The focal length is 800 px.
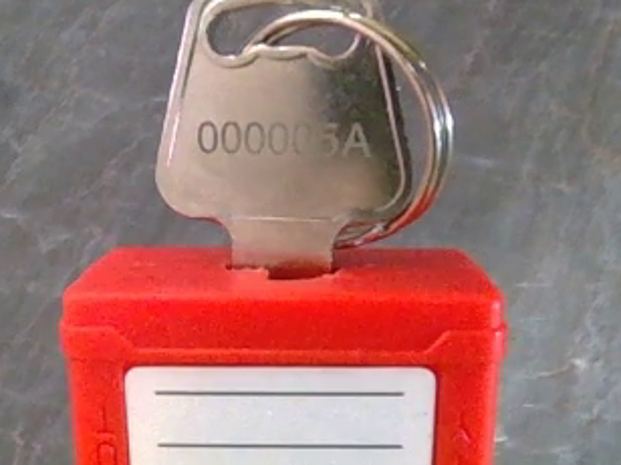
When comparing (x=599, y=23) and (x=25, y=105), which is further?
(x=25, y=105)

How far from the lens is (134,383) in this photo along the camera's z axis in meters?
0.068

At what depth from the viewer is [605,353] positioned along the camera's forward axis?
9.95 inches

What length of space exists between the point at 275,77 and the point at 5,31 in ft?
1.224

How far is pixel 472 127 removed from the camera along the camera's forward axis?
309mm

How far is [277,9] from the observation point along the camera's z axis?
0.085 metres

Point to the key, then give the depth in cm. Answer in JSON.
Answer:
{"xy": [285, 141], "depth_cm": 8.2}

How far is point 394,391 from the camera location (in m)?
0.067

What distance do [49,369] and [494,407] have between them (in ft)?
0.860

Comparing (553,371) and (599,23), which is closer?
(553,371)

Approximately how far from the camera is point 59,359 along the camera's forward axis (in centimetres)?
30.1

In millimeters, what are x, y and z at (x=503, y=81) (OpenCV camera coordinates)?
(75, -58, 317)

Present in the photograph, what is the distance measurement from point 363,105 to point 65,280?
0.859ft

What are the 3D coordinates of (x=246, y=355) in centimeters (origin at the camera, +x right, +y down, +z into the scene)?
(-0.5, 1.1, 6.7)

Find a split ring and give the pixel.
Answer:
[434,115]

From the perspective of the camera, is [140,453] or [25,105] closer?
[140,453]

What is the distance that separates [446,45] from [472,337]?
0.927 feet

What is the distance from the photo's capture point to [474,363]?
6.8cm

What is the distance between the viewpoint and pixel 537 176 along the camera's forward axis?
0.292m
